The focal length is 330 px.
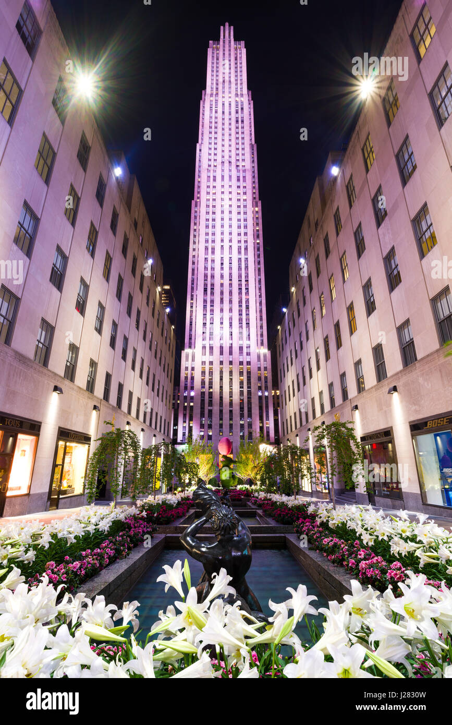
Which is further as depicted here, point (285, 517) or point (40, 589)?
point (285, 517)

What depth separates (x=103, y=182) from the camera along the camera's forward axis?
81.5ft

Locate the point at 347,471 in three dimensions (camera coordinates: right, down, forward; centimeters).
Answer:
(532, 476, 1455)

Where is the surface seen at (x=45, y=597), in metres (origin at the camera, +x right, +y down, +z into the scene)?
(-0.90, 1.17, 1.67)

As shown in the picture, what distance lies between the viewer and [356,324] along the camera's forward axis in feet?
79.4

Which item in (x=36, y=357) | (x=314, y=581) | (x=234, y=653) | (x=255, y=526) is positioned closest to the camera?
(x=234, y=653)

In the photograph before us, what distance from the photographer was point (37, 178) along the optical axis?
52.7 ft

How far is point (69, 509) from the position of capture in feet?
60.3

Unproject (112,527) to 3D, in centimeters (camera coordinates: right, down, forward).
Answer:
(-297, 431, 875)

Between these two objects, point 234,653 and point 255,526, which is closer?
point 234,653

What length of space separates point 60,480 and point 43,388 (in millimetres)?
5452

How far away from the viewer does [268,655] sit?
1788 mm

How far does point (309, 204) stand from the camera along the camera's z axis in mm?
36906

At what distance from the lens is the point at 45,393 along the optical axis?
1670 centimetres

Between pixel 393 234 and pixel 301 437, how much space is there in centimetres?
2591

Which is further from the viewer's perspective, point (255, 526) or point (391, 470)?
point (391, 470)

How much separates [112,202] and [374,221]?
64.4ft

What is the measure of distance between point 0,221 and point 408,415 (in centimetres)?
2036

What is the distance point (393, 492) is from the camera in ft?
60.4

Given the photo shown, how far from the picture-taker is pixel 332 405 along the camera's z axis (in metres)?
29.6

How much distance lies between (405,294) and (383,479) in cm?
1050

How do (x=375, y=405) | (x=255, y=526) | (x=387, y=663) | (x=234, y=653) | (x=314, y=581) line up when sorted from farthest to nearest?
(x=375, y=405) > (x=255, y=526) > (x=314, y=581) > (x=234, y=653) > (x=387, y=663)

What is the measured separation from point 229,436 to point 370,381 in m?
60.4
